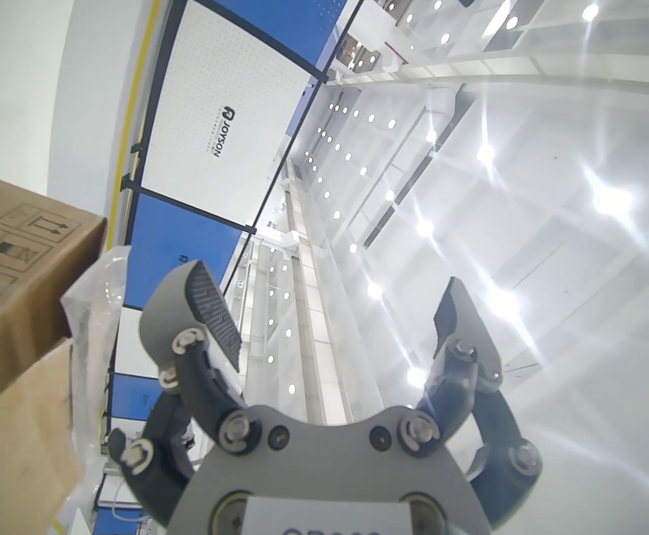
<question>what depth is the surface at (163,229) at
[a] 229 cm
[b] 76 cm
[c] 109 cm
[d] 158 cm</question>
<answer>a</answer>
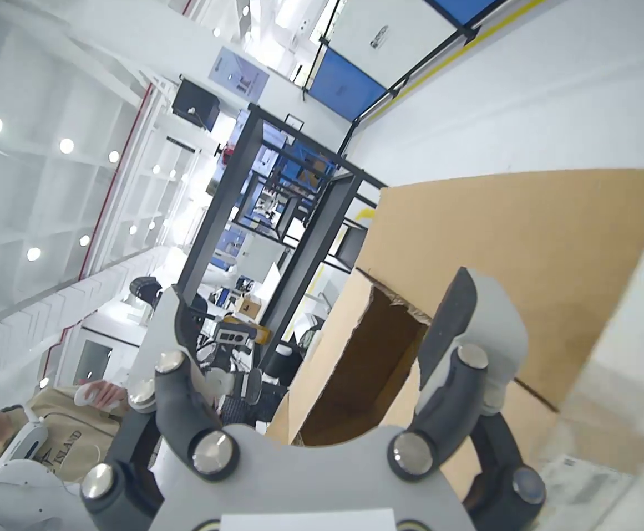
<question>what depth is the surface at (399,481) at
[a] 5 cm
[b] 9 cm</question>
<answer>a</answer>
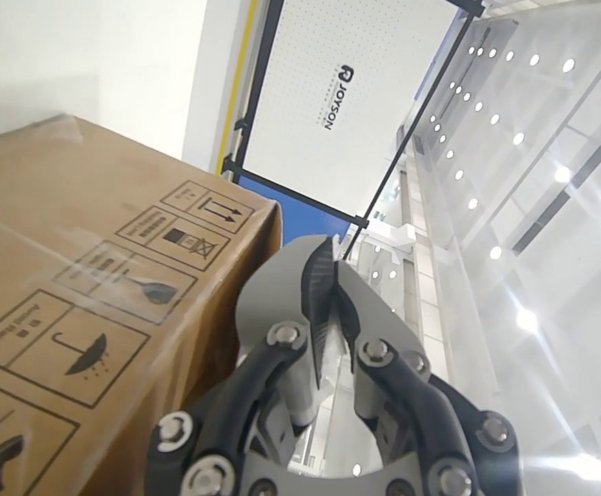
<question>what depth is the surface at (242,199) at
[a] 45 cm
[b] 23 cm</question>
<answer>b</answer>
